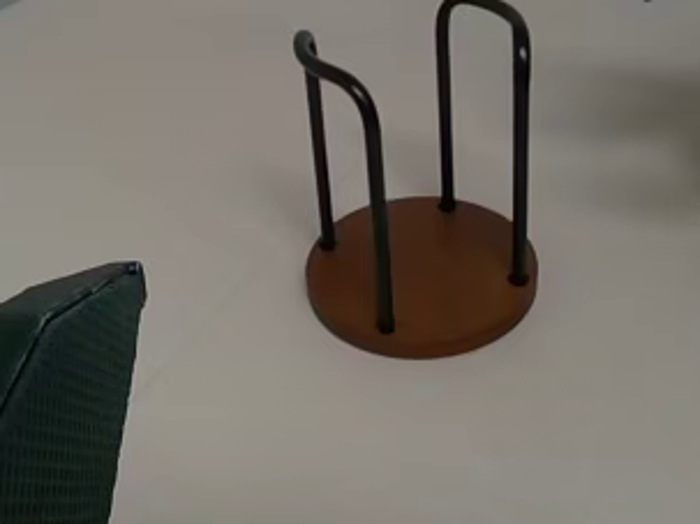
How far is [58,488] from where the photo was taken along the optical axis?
3.12 inches

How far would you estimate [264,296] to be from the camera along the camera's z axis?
0.400m

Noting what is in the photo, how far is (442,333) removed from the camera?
36.6 cm

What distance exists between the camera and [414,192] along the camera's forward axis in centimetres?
45.4

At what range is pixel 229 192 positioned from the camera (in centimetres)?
46.0

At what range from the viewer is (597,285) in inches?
15.50

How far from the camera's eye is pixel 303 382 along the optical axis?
0.360m

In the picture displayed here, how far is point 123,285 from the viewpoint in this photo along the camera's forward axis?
0.093 meters

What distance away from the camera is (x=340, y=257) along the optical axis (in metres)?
0.408
